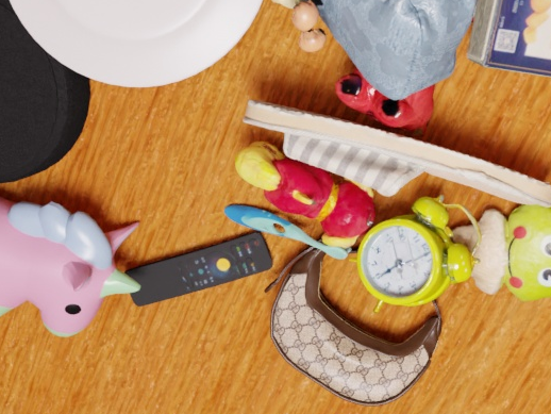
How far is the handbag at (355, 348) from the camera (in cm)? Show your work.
Edges: (271, 284), (433, 354)
Physical size across the view ≈ 16.7 cm
Apparent size = sqrt((433 - 271)^2 + (354 - 284)^2) = 176 px
Focal length ≈ 980 px
Depth = focal length * physical size / apparent size = 980 * 16.7 / 176 = 93.0 cm
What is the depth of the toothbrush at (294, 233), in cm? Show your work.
Edges: (225, 207), (349, 251)
Physical size across the view ≈ 12.2 cm
Apparent size = sqrt((349 - 225)^2 + (251 - 207)^2) = 132 px
Depth = focal length * physical size / apparent size = 980 * 12.2 / 132 = 90.6 cm
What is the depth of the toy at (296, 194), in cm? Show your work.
Edges: (237, 153), (368, 229)
Physical size across the view ≈ 13.3 cm
Apparent size = sqrt((368 - 237)^2 + (229 - 153)^2) = 151 px
Depth = focal length * physical size / apparent size = 980 * 13.3 / 151 = 86.3 cm
